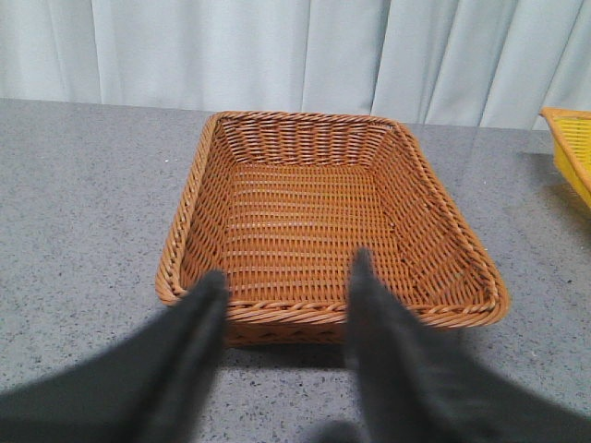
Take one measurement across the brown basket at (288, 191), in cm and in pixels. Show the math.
Real size ≈ 24.2 cm
Edges: (171, 228), (469, 228)
Apparent size = 469 - 171 = 298 px
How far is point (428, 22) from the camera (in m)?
0.67
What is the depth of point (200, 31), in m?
0.67
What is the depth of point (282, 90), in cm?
71.9
